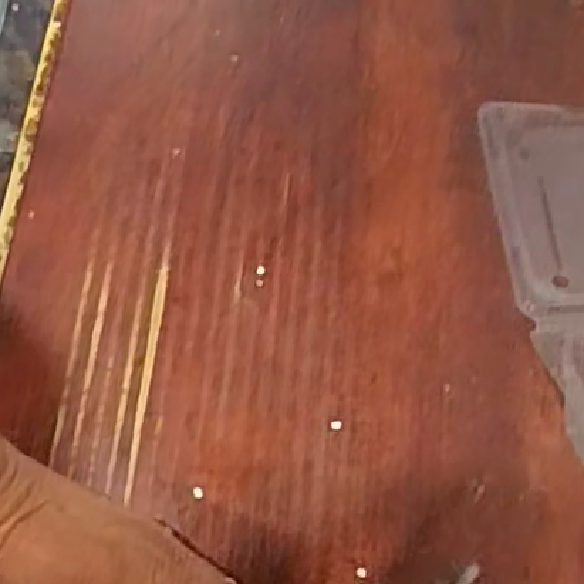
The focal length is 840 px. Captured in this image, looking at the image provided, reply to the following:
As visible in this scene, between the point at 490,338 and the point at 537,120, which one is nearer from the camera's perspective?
the point at 490,338

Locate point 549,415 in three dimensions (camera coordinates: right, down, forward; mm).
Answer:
(109, 53, 361)

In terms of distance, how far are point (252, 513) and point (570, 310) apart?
15.9 centimetres

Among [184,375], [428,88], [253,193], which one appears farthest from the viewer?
[428,88]

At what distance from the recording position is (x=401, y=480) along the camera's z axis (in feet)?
1.14

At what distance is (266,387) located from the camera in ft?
1.19

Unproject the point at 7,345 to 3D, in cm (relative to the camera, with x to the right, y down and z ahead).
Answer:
(-12.7, 2.4, 36.9)

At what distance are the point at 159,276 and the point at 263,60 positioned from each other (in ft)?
0.44

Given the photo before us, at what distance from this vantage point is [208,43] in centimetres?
44.6

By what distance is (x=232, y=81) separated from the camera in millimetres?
437

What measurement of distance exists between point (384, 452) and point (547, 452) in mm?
68

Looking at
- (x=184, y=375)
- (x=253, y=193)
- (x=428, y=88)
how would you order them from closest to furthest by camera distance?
(x=184, y=375), (x=253, y=193), (x=428, y=88)

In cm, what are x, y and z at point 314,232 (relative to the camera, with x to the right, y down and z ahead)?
(1.1, -2.8, 39.7)

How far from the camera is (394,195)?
0.41 meters

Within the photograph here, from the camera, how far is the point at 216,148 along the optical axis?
415mm

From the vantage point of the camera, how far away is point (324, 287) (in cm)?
38.4

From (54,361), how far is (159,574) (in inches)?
4.85

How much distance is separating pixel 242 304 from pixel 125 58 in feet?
0.53

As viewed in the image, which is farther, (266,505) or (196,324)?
(196,324)

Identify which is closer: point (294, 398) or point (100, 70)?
point (294, 398)

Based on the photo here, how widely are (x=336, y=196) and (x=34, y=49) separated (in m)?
0.19

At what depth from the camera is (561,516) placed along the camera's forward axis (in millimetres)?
339

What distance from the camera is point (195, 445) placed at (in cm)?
35.1
